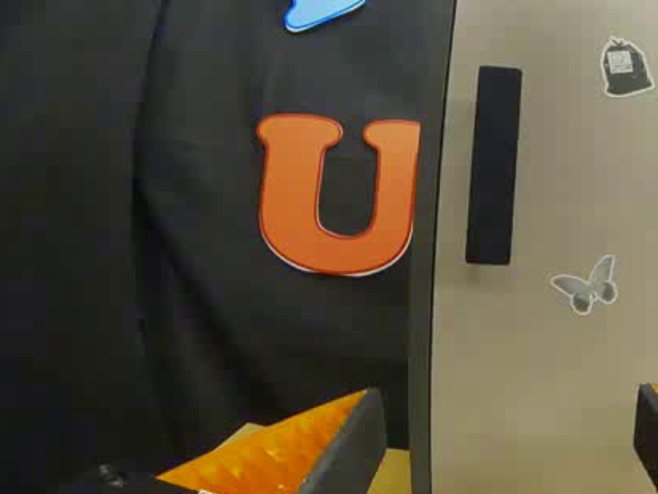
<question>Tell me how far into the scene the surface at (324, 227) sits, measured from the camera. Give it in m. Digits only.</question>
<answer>0.790</answer>
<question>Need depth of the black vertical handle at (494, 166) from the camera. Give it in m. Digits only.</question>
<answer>0.302</answer>
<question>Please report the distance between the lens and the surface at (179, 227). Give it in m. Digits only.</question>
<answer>0.860</answer>
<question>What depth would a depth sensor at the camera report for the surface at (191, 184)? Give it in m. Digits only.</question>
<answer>0.851</answer>
